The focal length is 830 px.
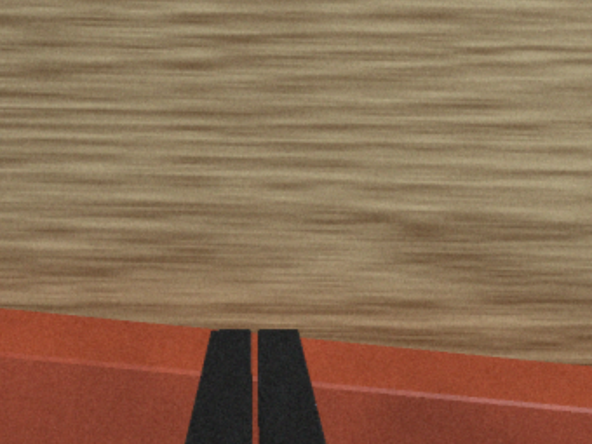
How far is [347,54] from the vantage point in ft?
0.619

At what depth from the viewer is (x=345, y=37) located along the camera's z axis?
187mm

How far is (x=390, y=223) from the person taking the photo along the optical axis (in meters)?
0.200

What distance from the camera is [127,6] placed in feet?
0.599

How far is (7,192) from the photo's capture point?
0.192 metres

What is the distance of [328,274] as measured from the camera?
7.98 inches

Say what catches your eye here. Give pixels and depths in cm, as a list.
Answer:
- box (108, 425): 18.3 cm
